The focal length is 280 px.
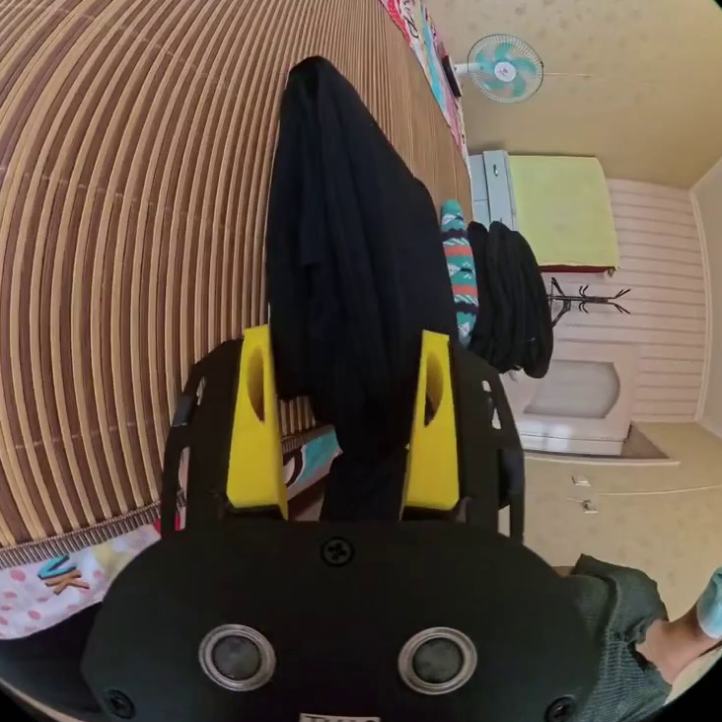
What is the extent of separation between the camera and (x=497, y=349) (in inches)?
22.35

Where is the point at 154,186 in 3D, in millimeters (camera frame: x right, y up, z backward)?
(-82, 67, -77)

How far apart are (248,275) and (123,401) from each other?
0.09m

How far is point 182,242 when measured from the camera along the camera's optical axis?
0.10 metres

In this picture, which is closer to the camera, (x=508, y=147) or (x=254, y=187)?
(x=254, y=187)

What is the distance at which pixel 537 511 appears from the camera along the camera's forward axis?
93.9cm

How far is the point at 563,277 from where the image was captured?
1.75m

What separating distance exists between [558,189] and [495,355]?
1.89 metres

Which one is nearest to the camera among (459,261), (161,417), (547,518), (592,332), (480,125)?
(161,417)

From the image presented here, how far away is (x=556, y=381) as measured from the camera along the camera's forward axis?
1968 millimetres

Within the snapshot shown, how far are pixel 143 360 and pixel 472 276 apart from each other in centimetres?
58.9

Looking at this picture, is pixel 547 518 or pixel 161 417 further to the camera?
pixel 547 518

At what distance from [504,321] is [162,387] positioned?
0.59 meters

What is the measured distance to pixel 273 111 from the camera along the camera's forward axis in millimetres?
127

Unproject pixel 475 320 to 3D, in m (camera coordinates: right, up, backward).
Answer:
(0.244, 0.083, -0.556)

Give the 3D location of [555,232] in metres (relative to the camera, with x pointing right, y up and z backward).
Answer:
(1.404, 0.880, -1.562)

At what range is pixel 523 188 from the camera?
1.58m

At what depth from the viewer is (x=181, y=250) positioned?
0.10 m

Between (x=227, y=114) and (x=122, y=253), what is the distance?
95mm

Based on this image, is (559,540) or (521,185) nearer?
(559,540)

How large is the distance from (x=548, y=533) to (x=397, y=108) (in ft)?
4.25

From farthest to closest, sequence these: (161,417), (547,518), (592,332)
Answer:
1. (592,332)
2. (547,518)
3. (161,417)

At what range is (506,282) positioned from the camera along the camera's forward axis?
537 mm
